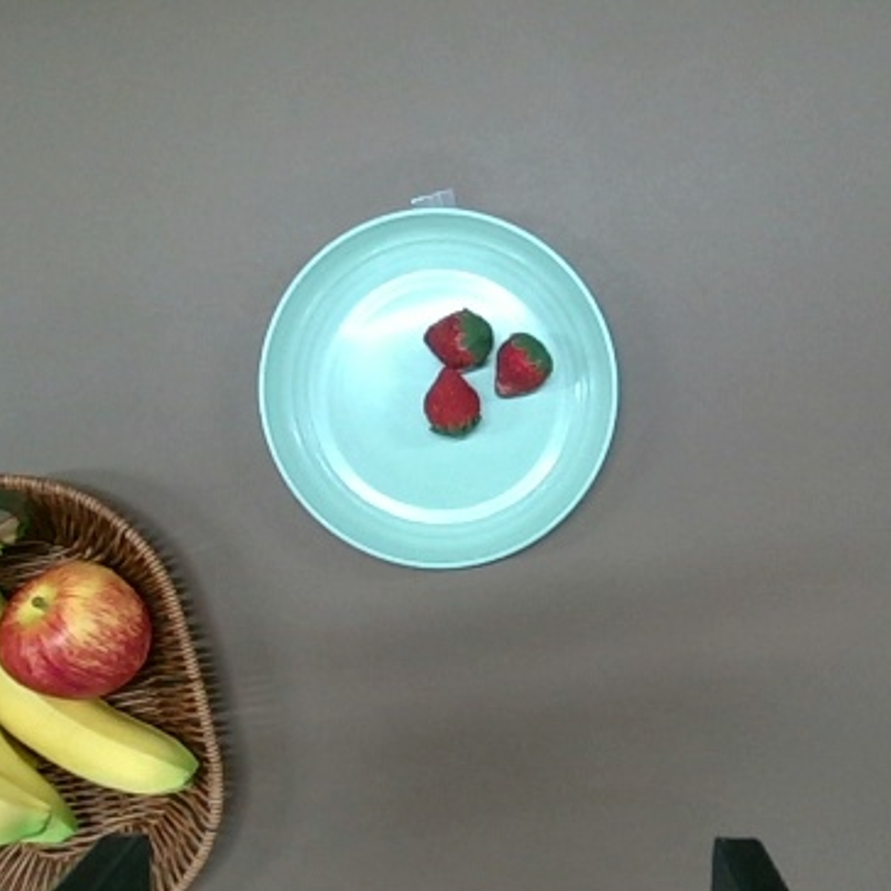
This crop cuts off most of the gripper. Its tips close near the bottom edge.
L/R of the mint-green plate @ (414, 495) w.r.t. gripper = left
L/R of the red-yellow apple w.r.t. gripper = left
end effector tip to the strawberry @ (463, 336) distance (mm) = 377
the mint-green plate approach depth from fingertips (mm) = 386
